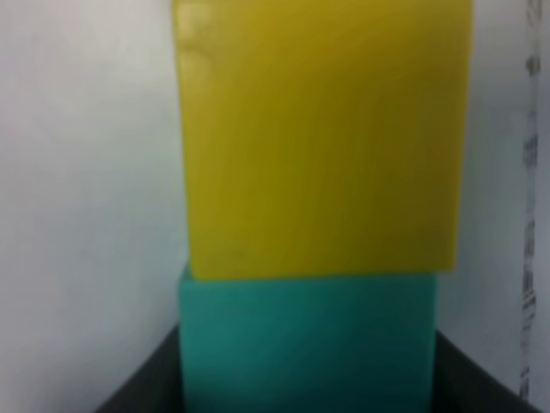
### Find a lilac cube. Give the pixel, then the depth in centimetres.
Lilac cube not found

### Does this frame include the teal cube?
Yes

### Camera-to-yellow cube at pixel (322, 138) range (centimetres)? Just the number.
7.8

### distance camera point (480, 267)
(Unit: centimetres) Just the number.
12.3

